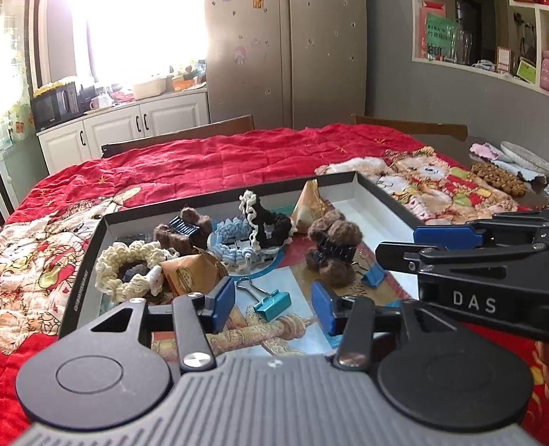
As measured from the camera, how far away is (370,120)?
2.494 ft

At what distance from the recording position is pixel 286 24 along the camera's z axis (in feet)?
3.64

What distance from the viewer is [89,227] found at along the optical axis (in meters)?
0.31

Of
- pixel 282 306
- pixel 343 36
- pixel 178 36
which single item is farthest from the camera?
pixel 178 36

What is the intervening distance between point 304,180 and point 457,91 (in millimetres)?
1042

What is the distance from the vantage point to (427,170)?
424 mm

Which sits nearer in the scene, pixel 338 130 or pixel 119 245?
pixel 119 245

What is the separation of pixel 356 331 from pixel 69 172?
65.8 cm

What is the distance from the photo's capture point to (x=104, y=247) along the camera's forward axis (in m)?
0.25

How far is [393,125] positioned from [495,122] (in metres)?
0.45

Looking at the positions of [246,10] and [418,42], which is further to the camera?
[246,10]

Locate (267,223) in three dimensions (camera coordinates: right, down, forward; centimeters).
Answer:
(-0.7, 0.0, 26.7)

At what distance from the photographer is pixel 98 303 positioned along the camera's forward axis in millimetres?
198

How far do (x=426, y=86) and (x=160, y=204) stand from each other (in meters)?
1.30

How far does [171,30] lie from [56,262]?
2.15 m

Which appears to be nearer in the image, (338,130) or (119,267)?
(119,267)

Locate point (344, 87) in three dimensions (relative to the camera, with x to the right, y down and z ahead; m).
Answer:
(0.408, -0.785, 1.366)

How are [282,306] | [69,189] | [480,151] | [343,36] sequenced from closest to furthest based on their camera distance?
[282,306], [69,189], [480,151], [343,36]

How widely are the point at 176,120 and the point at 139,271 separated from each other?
1.65 m

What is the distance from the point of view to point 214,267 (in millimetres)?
191

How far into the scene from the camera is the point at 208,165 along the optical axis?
0.46m

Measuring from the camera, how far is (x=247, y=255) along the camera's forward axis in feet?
0.75

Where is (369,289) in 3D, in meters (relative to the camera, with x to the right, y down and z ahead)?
(0.081, 0.057, 0.213)
